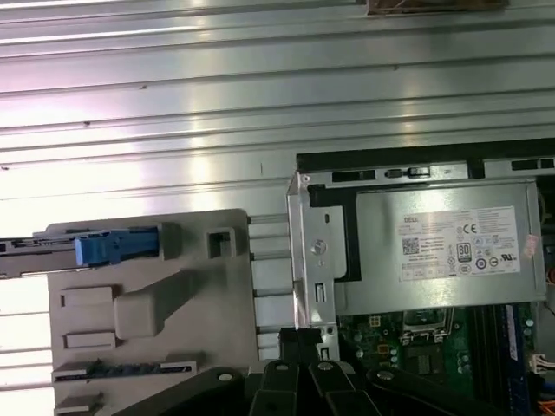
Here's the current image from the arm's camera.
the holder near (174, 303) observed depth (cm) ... 29.6
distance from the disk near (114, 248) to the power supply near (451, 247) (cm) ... 22.7
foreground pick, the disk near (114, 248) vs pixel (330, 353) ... pixel (330, 353)
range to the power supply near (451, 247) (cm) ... 21.8
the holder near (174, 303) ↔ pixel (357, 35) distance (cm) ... 34.4
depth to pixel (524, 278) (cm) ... 21.7
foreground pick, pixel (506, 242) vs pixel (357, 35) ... pixel (506, 242)
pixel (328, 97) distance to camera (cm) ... 38.4
